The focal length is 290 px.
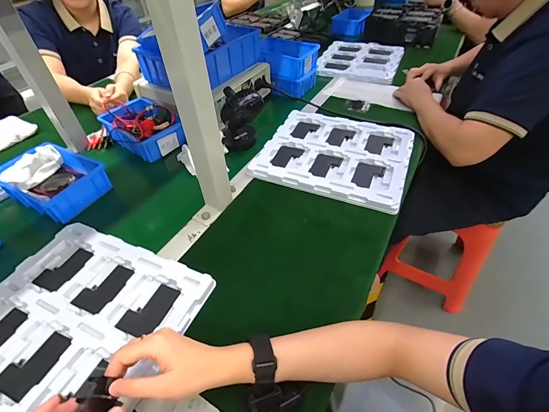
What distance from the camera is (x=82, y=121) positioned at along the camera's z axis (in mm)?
850

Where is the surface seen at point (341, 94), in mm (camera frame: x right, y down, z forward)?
(205, -342, 903)

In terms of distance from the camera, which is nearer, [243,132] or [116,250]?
[116,250]

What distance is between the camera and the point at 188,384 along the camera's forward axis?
0.291 m

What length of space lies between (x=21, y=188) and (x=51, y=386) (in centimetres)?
40.6

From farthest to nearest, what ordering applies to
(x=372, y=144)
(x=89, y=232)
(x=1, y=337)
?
(x=372, y=144), (x=89, y=232), (x=1, y=337)

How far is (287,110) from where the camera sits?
91.9 cm

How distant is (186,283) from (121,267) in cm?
12.3

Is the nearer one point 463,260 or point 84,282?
point 84,282

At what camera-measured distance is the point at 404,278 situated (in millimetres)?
1198

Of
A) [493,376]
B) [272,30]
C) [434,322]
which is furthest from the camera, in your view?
[272,30]

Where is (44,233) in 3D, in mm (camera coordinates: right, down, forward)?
(-489, 60, 627)

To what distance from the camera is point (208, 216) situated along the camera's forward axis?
560 mm

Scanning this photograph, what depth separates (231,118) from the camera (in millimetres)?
642

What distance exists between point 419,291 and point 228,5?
5.711 feet

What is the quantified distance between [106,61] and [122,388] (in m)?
1.152

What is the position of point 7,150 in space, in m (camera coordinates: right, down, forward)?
(-0.680, -0.142, 0.749)

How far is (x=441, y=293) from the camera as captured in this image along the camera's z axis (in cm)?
115.5

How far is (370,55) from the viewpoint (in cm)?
106.6

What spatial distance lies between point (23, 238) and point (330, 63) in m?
1.000

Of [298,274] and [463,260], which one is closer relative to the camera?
[298,274]

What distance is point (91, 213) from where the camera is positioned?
25.12 inches

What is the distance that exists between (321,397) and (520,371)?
20.4cm
